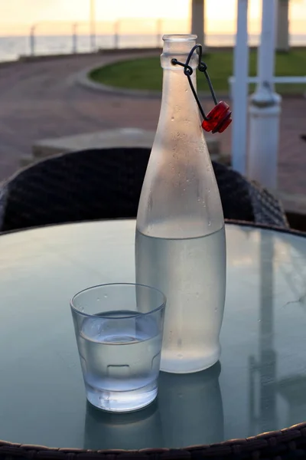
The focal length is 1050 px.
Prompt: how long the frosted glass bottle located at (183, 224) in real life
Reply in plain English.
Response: At its longest, the frosted glass bottle located at (183, 224) measures roughly 31.0 cm.

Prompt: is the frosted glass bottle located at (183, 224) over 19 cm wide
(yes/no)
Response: No.

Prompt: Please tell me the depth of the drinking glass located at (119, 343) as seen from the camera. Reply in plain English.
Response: The drinking glass located at (119, 343) is at a depth of 88.7 cm.

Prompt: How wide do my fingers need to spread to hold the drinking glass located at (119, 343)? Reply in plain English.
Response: The width across the drinking glass located at (119, 343) works out to 7.1 cm.

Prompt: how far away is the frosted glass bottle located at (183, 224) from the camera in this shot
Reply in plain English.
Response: Measured from the camera, the frosted glass bottle located at (183, 224) is 97.3 cm away.

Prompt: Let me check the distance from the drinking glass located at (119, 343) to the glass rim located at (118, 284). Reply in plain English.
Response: Between the drinking glass located at (119, 343) and the glass rim located at (118, 284), the distance is 10.0 cm.

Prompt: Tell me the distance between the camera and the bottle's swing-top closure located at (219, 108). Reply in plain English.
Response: Relative to the camera, the bottle's swing-top closure located at (219, 108) sits at a depth of 95.5 cm.

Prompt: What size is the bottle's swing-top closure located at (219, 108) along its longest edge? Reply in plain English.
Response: The estimated length of the bottle's swing-top closure located at (219, 108) is 7.8 cm.

